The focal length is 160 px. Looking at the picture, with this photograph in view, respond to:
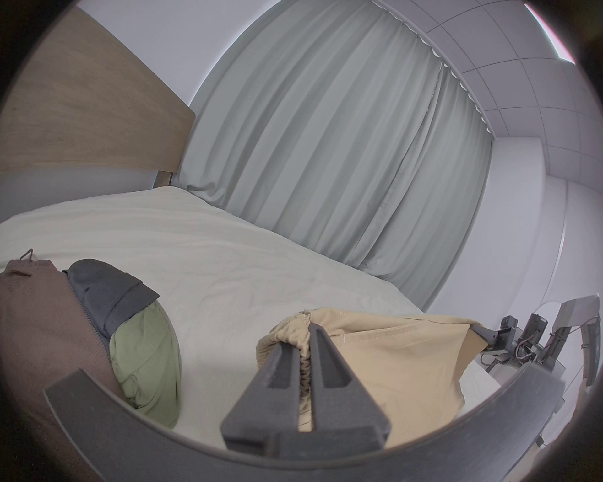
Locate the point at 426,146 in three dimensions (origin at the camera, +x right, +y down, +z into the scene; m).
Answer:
(1.050, -0.798, 1.029)

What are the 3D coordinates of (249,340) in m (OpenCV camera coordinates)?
(-0.092, 0.173, 0.252)

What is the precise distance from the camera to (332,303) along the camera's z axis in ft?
1.742

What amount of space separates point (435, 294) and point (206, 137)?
2.616 metres

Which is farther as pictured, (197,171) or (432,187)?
(432,187)

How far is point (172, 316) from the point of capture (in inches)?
8.14

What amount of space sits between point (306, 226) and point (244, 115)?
83.1 centimetres

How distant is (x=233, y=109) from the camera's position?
0.765 m

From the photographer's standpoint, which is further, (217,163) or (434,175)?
(434,175)

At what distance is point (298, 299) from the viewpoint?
458 millimetres

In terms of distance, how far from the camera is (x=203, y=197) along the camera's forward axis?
3.005ft

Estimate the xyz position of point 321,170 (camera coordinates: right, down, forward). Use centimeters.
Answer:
(13.1, -46.9, 101.6)

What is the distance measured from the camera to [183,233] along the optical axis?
0.445m

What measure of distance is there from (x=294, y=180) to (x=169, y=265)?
35.11 inches

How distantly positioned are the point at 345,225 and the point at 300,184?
1.489ft

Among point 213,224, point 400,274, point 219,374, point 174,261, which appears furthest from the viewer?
point 400,274

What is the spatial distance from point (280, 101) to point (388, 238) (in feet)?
4.250

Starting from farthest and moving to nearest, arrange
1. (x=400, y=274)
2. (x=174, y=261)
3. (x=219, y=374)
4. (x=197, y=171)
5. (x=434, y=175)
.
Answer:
(x=400, y=274)
(x=434, y=175)
(x=197, y=171)
(x=174, y=261)
(x=219, y=374)

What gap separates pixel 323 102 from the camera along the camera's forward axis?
0.847 m

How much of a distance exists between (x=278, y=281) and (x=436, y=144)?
1704 mm

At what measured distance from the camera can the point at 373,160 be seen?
1064 mm

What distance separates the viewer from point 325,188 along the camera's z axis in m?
1.067

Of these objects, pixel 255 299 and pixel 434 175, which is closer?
pixel 255 299
